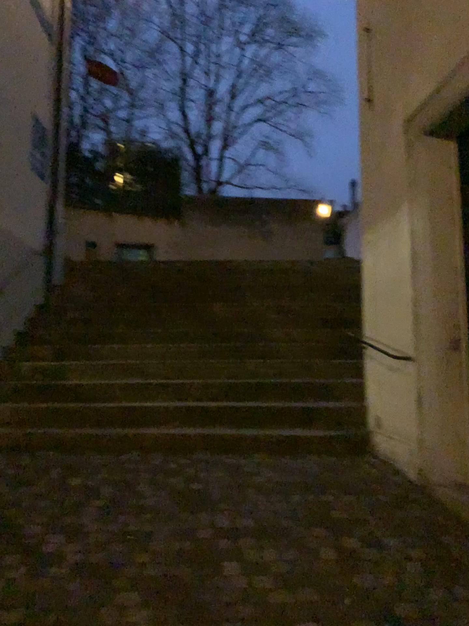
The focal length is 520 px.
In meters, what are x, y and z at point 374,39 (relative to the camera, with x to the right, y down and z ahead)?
(0.99, -1.89, 3.69)

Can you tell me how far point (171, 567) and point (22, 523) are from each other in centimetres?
88

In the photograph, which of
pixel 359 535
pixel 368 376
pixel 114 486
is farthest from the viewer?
pixel 368 376

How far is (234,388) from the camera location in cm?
472

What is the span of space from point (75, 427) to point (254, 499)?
1865 mm

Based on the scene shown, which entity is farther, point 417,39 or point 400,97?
point 400,97

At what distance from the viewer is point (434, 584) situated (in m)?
2.08

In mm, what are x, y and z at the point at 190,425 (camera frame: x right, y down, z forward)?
(-339, 939, 4109)

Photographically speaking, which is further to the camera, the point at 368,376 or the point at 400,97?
the point at 368,376

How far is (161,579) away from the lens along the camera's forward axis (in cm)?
209

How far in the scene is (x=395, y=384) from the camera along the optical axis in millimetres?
3305

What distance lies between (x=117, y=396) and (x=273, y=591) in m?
2.81

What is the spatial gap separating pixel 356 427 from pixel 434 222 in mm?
1797

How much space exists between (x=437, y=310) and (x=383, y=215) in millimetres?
823

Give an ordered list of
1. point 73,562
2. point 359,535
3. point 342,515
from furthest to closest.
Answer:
point 342,515, point 359,535, point 73,562

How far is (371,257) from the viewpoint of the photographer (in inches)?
145

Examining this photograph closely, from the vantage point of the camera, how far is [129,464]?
3.38 m

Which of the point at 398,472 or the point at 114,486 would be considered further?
the point at 398,472

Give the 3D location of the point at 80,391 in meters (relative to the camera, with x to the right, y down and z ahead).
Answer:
(-1.36, 0.76, 4.65)

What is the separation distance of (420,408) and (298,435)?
1195mm

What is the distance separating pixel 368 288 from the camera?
3.73 m

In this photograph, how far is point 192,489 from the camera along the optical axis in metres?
2.98

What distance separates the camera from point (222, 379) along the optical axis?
489cm
